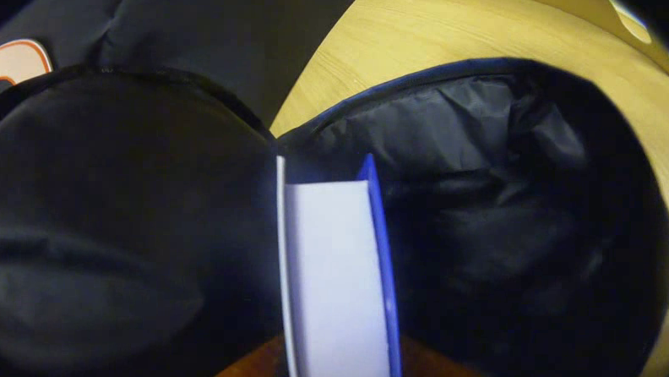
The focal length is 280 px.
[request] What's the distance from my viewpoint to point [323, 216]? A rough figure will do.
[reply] 103 mm.
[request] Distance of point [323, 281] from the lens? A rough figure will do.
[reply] 89 mm.
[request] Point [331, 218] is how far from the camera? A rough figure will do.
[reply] 103 mm.
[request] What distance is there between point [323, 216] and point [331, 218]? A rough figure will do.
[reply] 3 mm.
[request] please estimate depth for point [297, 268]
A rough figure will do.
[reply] 91 mm.
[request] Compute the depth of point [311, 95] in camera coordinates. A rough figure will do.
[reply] 411 mm.
